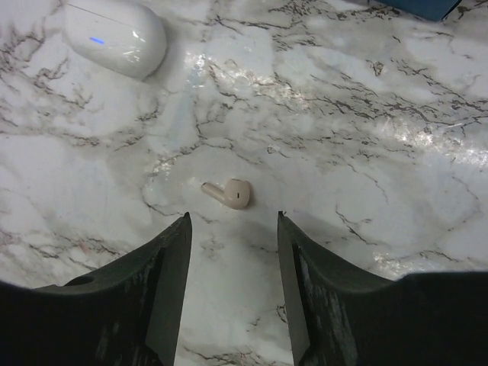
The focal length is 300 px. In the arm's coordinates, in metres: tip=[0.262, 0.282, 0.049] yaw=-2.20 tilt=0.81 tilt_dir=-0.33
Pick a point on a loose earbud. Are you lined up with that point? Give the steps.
Loose earbud: pixel (228, 193)
Going straight down, the gripper lands at: (253, 210)
Error right in the picture ≈ -0.013 m
Error up in the picture ≈ 0.011 m
Picture right, in the arm's axes = (cos(yaw), sin(yaw)) = (cos(-2.20), sin(-2.20)) = (-0.589, -0.808)
Picture up, in the arm's axes = (-sin(yaw), cos(yaw)) = (0.808, -0.589)
Move = error right × picture right + error up × picture up = -0.013 × (-0.589, -0.808) + 0.011 × (0.808, -0.589) = (0.017, 0.004) m
New position = tip + move = (0.262, 0.282) + (0.017, 0.004) = (0.279, 0.286) m
Distance to move = √(0.017² + 0.004²) = 0.017 m
Lined up (within 0.02 m)? 0.017 < 0.02, so yes
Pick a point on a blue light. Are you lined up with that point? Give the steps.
Blue light: pixel (97, 40)
Going straight down, the gripper lands at: (253, 210)
Error right in the picture ≈ -0.084 m
Error up in the picture ≈ 0.101 m
Picture right, in the arm's axes = (cos(yaw), sin(yaw)) = (cos(-2.20), sin(-2.20)) = (-0.589, -0.808)
Picture up, in the arm's axes = (-sin(yaw), cos(yaw)) = (0.808, -0.589)
Move = error right × picture right + error up × picture up = -0.084 × (-0.589, -0.808) + 0.101 × (0.808, -0.589) = (0.131, 0.008) m
New position = tip + move = (0.262, 0.282) + (0.131, 0.008) = (0.393, 0.290) m
Distance to move = √(0.131² + 0.008²) = 0.131 m
Lined up (within 0.02 m)? 0.131 ≥ 0.02, so no
